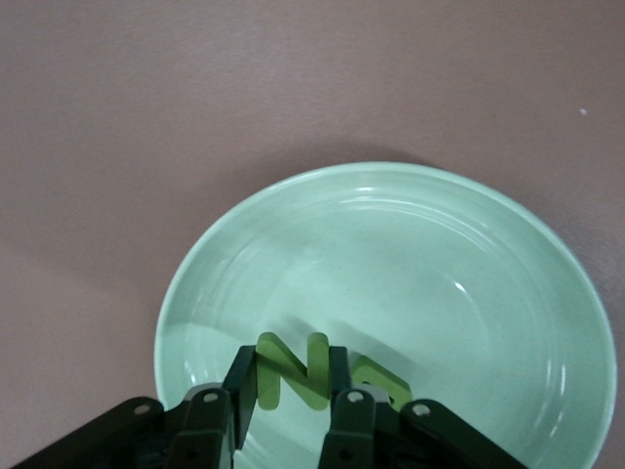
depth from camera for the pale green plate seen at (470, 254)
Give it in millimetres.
168 mm
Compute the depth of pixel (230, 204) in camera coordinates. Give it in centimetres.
18.2 cm
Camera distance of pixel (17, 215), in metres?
0.195 m
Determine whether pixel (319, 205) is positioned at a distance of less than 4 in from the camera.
No
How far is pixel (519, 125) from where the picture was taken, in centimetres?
16.1 cm
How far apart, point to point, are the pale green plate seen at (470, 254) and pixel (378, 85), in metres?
0.085 m
